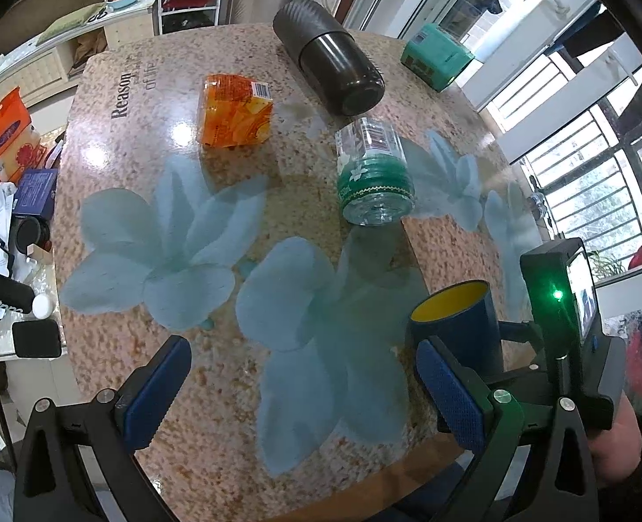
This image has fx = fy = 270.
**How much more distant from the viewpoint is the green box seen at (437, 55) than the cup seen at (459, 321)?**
0.129m.

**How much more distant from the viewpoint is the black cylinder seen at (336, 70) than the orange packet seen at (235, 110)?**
0.047m.

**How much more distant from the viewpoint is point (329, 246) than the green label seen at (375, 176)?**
0.042m.

